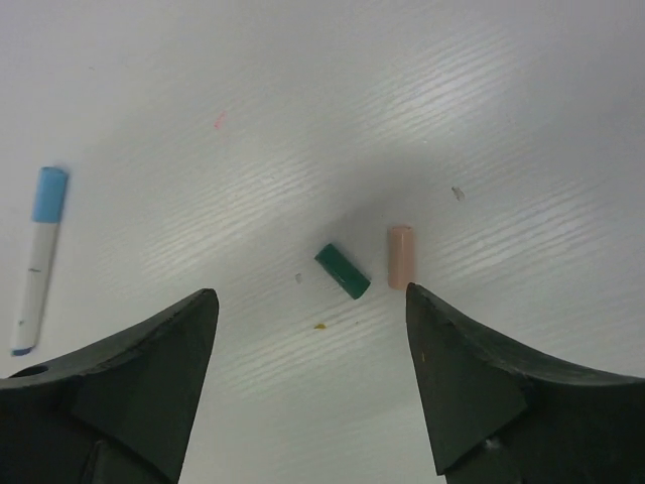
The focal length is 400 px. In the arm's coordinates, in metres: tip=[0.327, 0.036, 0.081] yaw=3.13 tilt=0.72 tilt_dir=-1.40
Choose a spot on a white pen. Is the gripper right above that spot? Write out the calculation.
White pen: at (52, 178)
Spot straight below the gripper: (332, 264)
Gap right in the picture ≈ -0.156 m
Gap up in the picture ≈ 0.045 m
Picture right, in the arm's axes = (cos(yaw), sin(yaw)) = (cos(3.13), sin(3.13)) = (-1.000, 0.012)
Picture up, in the arm's axes = (-sin(yaw), cos(yaw)) = (-0.012, -1.000)
Move = gap right × picture right + gap up × picture up = -0.156 × (-1.000, 0.012) + 0.045 × (-0.012, -1.000) = (0.155, -0.047) m
New position = tip + move = (0.327, 0.036) + (0.155, -0.047) = (0.482, -0.011) m
Distance to move = √(0.155² + (-0.047)²) = 0.162 m
Lined up (within 0.02 m)? 0.162 ≥ 0.02, so no
